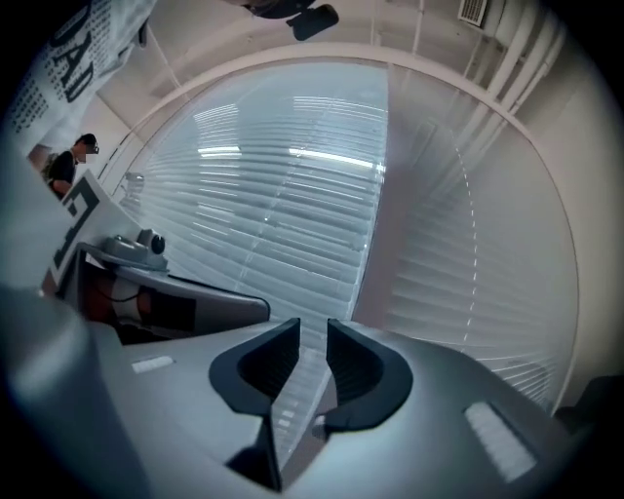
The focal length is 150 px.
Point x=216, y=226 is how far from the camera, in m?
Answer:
0.243 m
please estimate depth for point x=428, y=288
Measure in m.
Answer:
0.173 m
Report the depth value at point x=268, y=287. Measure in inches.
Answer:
7.8 in
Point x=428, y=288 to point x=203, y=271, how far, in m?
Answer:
0.353 m
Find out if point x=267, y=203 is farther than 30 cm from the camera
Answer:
no
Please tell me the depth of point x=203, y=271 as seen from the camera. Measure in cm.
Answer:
21.5 cm
